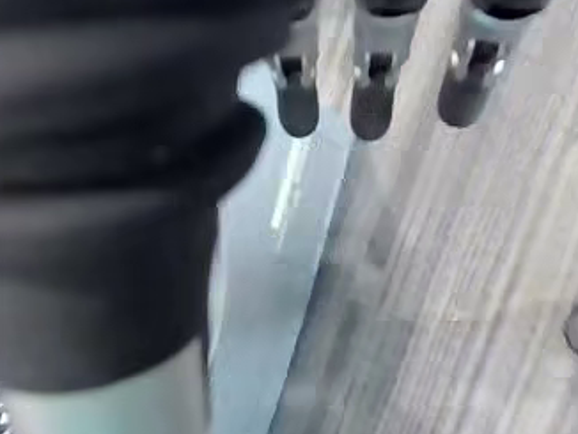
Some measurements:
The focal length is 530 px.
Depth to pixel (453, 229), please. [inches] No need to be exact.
The depth of pixel (453, 229) is 22 inches.
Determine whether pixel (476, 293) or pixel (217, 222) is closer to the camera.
Looking at pixel (476, 293) and pixel (217, 222), the camera sits closer to pixel (217, 222).
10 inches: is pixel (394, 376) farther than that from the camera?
Yes
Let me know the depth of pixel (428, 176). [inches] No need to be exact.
Pixel (428, 176) lies at roughly 23 inches from the camera.
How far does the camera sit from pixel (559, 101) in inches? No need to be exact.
The camera sees pixel (559, 101) at a depth of 20 inches.
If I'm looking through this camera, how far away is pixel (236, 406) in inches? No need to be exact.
Relative to the camera, pixel (236, 406) sits at a depth of 23 inches.
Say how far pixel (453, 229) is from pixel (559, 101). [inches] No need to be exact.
Pixel (453, 229) and pixel (559, 101) are 7 inches apart.
